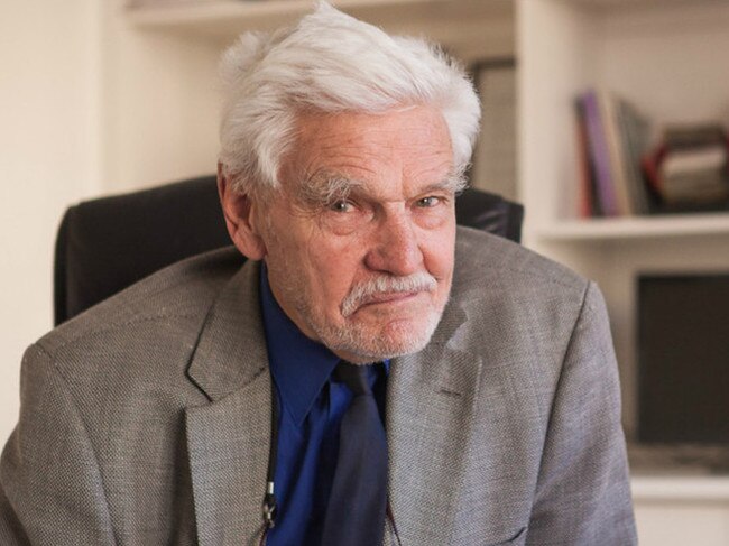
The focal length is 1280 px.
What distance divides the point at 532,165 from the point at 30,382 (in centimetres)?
137

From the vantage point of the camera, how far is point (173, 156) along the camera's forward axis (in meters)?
2.98

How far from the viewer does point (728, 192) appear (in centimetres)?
252

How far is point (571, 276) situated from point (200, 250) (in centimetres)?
48

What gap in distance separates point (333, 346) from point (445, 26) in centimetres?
159

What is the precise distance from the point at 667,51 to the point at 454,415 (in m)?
1.59

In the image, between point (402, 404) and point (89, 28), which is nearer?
point (402, 404)

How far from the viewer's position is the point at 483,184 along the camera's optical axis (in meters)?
2.74

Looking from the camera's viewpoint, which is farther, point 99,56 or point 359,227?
point 99,56

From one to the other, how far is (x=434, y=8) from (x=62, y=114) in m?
0.82

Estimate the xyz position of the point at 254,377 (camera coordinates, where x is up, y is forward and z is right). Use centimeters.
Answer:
(-12, 145, -13)

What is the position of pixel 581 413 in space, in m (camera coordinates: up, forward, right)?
(-0.16, 1.48, 0.25)

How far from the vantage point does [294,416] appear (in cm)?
146

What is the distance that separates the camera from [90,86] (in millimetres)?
2793

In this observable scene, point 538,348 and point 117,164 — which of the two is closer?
point 538,348

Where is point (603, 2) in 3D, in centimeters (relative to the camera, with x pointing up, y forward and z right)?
(57, 272, 51)

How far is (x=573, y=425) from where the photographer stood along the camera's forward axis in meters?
1.47

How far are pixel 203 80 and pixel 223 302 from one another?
1.62 metres

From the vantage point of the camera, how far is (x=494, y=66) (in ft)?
9.12

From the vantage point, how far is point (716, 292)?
104 inches

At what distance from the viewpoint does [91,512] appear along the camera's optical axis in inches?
53.4
